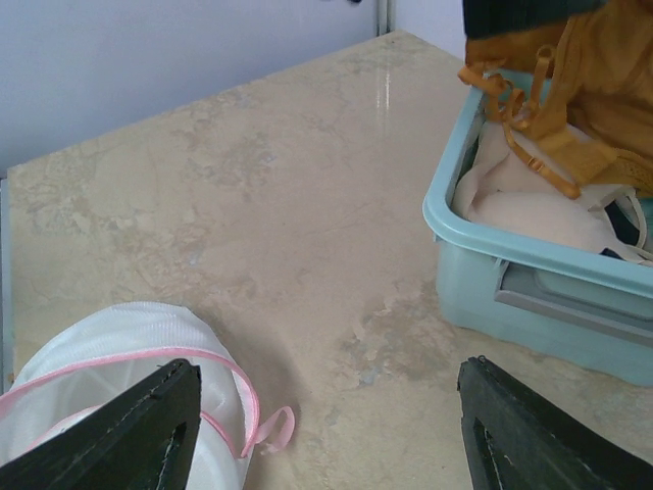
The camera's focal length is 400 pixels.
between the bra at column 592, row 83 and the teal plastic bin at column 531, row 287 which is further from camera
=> The bra
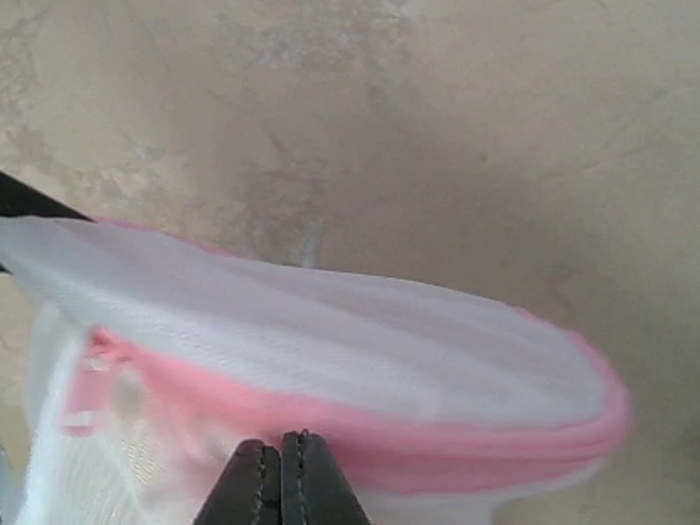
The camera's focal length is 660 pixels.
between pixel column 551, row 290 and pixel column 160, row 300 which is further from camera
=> Pixel column 551, row 290
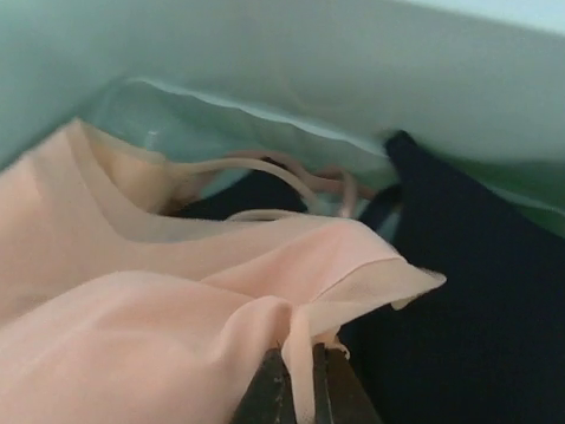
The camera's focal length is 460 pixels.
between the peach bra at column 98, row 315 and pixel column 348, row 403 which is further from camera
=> The peach bra at column 98, row 315
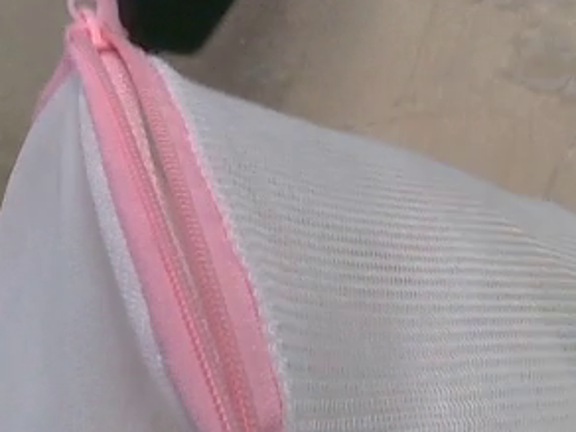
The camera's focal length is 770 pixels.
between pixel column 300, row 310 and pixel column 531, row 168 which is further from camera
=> Pixel column 531, row 168
